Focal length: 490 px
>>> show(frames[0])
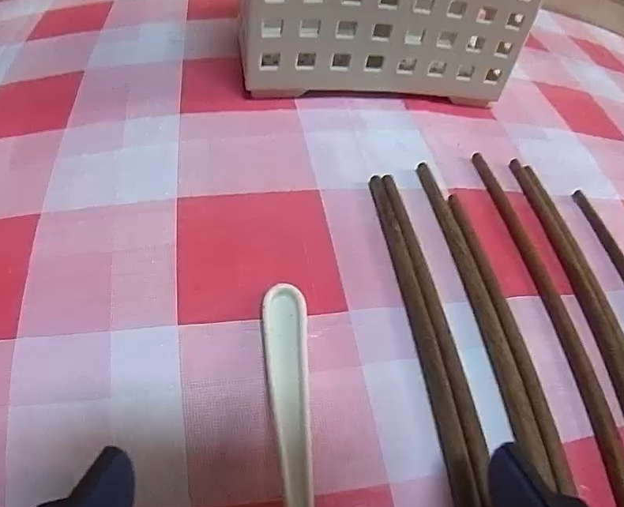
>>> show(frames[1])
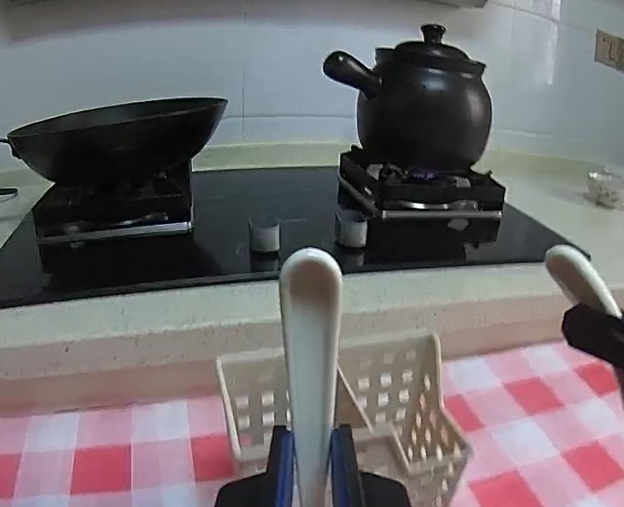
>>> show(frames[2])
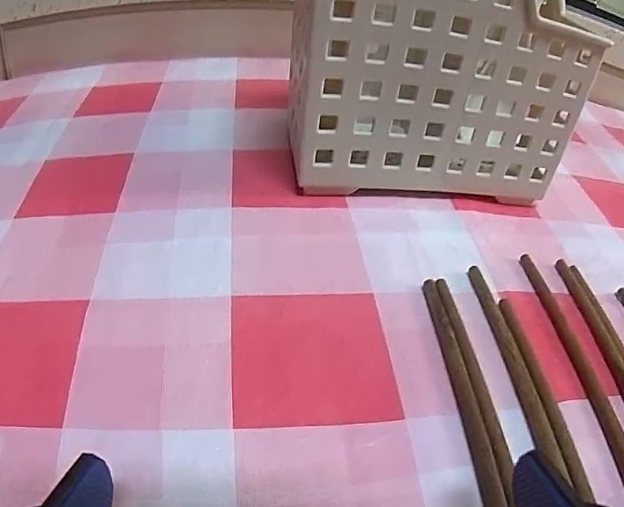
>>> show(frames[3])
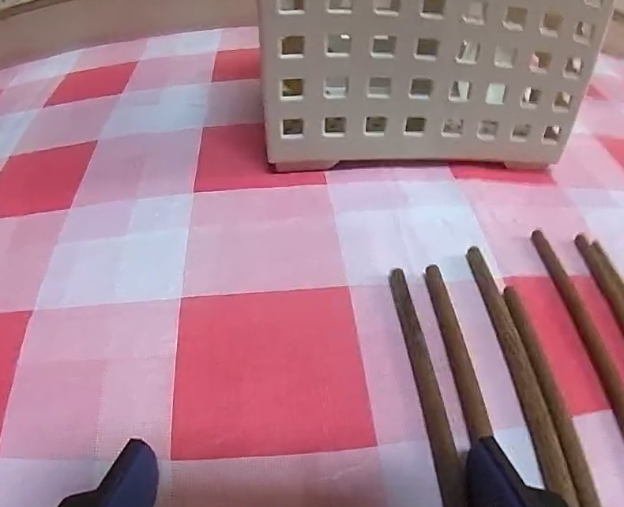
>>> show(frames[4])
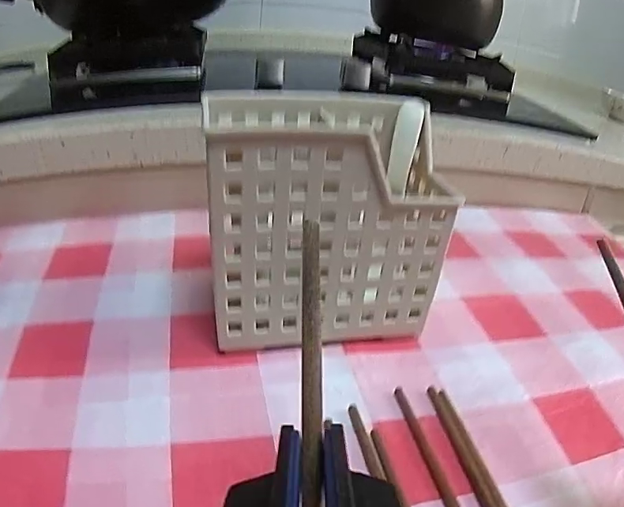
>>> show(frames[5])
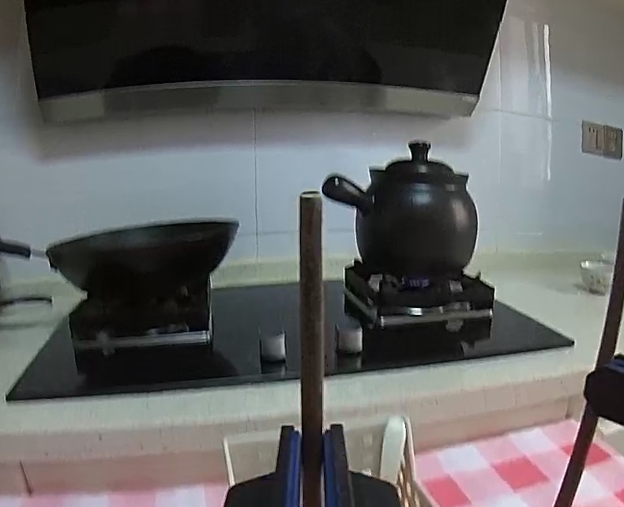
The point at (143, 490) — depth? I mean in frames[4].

21.1 centimeters.

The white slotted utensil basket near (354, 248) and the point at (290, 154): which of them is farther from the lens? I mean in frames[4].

The white slotted utensil basket near (354, 248).

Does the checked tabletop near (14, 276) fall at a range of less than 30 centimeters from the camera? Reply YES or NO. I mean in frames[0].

YES.

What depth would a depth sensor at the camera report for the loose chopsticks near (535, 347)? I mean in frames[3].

14.3 centimeters.

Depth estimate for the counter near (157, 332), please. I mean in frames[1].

40.9 centimeters.

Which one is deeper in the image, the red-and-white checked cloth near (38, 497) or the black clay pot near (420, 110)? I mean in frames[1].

The black clay pot.

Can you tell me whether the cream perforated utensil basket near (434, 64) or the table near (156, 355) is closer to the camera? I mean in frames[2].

The table.

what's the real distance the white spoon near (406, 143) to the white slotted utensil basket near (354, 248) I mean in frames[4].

8.6 centimeters.

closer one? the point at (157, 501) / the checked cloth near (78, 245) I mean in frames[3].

The point at (157, 501).

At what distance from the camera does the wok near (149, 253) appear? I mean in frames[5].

62.2 centimeters.

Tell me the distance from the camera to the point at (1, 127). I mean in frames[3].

26.1 centimeters.

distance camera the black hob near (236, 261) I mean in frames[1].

53.3 centimeters.

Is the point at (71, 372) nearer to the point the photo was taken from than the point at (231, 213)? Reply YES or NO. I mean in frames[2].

YES.

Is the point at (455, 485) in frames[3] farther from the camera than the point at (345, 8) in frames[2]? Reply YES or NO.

NO.

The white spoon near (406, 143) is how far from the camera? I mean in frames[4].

31.5 centimeters.

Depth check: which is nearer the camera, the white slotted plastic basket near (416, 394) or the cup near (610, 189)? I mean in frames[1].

The white slotted plastic basket.

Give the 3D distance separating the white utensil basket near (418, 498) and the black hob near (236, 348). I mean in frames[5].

37.7 centimeters.

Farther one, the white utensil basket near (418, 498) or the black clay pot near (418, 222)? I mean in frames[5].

The black clay pot.

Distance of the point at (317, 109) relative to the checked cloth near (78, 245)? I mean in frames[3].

10.8 centimeters.

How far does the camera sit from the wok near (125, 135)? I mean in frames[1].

52.2 centimeters.

